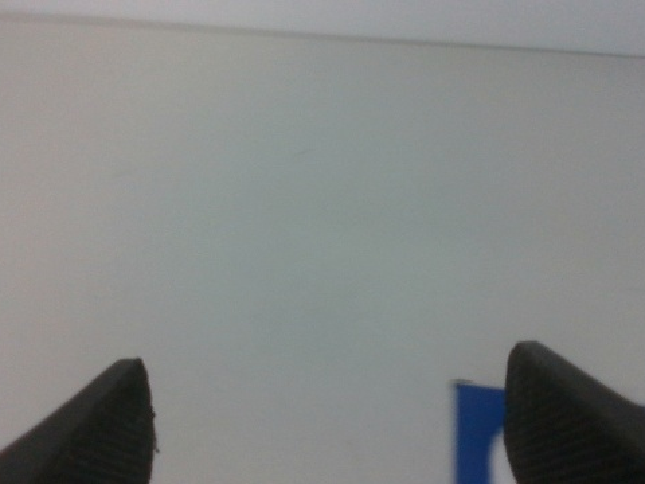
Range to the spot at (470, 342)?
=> 433 mm.
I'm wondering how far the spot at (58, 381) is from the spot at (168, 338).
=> 82 mm.
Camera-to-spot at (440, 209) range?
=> 474 mm.
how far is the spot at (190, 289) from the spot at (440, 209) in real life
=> 202 mm.
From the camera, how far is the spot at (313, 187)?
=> 487 mm.
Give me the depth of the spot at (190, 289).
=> 458 mm.
